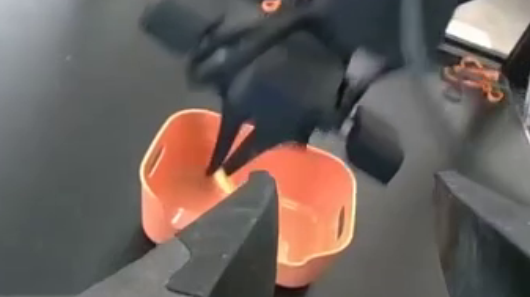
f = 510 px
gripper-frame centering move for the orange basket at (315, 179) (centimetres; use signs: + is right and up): [-0.8, -15.0]
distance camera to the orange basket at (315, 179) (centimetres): 42.6
